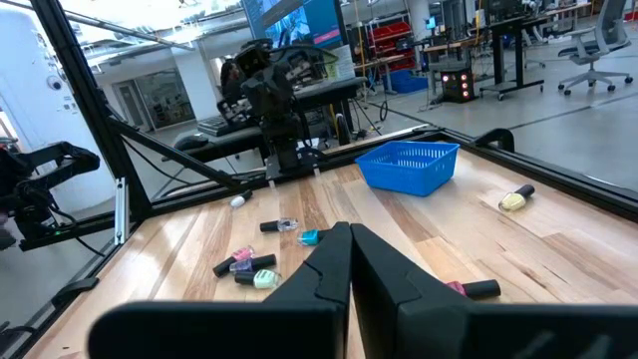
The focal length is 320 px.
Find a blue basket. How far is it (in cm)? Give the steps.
Pixel: (409, 168)
Endpoints: (359, 166), (453, 170)
Span in the image = √((453 − 359)² + (170 − 166)²) = 94 px
True span ≈ 16.1 cm
Distance from the camera = focal length × true span ÷ span in the image = 320 × 16.1 ÷ 94 = 54.8 cm
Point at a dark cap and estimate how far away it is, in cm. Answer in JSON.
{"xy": [244, 277], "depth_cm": 41.2}
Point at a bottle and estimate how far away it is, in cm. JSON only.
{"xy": [264, 279], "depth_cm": 39.9}
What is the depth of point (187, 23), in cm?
441.9
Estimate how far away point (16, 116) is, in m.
3.233
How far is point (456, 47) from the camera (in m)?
4.325
